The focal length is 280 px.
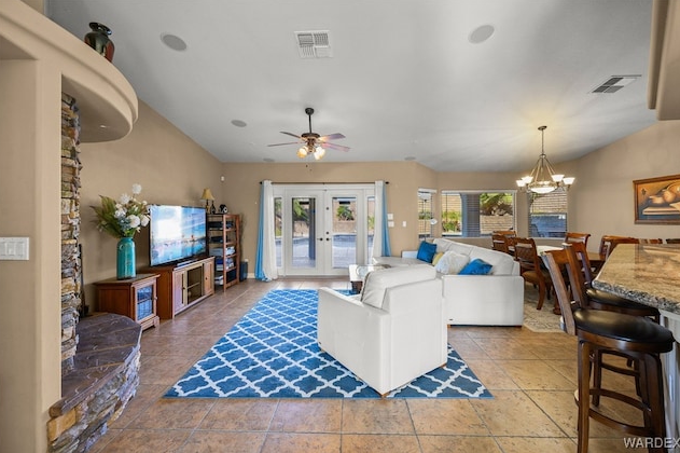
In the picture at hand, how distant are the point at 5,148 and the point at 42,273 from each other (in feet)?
2.04

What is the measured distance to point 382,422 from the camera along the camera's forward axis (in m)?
1.81

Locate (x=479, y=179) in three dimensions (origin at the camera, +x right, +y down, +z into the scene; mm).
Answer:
(3467, -1170, 6870)

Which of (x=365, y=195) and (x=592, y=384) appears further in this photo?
(x=365, y=195)

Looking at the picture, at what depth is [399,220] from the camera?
6.32 meters

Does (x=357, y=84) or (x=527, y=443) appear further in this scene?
(x=357, y=84)

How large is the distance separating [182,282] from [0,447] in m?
2.76

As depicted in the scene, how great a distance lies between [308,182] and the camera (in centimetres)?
631

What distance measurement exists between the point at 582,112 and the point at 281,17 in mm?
4565

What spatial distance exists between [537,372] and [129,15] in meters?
4.84

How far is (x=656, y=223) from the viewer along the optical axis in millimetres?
4550

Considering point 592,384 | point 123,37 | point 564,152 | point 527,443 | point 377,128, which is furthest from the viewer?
point 564,152

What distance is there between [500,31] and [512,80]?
0.93m

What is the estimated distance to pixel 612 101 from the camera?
3934mm

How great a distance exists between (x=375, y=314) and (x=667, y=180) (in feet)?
18.6

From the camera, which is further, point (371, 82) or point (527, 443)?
point (371, 82)

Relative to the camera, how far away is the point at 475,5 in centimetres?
238

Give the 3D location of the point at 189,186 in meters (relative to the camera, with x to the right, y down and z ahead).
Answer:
(-2.73, -0.73, 4.98)

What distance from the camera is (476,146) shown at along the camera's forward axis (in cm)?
535

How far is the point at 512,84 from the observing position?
11.3ft

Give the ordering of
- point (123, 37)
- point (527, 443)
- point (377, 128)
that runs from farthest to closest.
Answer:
point (377, 128) > point (123, 37) > point (527, 443)

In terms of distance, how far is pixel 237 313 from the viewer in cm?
395

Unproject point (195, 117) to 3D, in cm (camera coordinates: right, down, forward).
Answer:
(-227, -172, 431)
